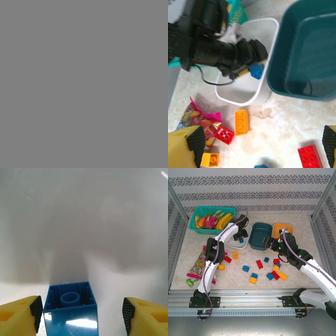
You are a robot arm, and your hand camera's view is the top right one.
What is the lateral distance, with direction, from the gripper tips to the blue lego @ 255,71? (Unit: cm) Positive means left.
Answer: 1.9
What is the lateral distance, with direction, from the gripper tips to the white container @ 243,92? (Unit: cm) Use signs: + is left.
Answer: 5.8
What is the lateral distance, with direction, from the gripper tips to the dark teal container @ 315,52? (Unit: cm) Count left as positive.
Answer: -12.7
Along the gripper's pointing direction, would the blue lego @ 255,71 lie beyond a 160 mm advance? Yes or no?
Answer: yes
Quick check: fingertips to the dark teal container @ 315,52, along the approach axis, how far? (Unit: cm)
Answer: 29.3
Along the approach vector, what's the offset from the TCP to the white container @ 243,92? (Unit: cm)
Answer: 32.3
